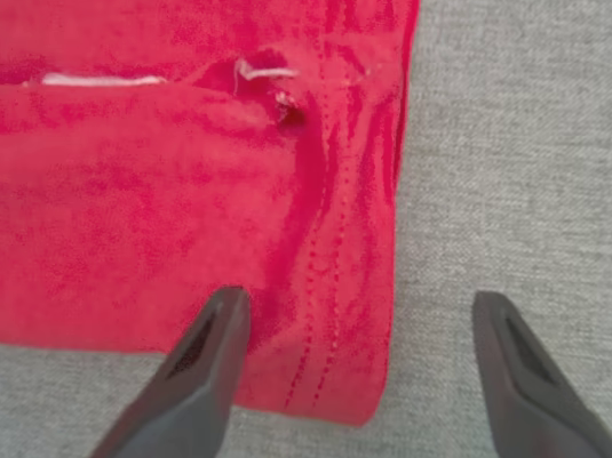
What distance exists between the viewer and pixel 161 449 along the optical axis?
72mm

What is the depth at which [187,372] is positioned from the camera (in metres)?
0.08

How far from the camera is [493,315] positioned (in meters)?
0.09

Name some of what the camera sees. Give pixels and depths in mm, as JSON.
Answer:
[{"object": "garment", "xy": [63, 187], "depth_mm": 134}]

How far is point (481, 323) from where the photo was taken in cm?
9.8

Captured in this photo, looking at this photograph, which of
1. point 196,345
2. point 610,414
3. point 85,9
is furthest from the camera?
point 85,9

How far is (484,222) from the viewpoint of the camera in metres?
0.12

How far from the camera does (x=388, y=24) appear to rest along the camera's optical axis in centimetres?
12.9

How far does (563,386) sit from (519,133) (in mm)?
67

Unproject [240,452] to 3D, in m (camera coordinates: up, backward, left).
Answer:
(-0.052, -0.127, 0.015)

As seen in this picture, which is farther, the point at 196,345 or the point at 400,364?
the point at 400,364

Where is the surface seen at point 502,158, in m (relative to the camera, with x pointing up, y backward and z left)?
(0.016, -0.126, -0.045)

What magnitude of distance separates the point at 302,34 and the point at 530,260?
72 millimetres

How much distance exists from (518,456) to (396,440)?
0.153 feet

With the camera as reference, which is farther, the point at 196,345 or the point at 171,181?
the point at 171,181

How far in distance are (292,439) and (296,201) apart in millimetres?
54

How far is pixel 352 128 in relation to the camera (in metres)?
0.12

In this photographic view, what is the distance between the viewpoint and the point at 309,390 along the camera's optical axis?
12.1 cm
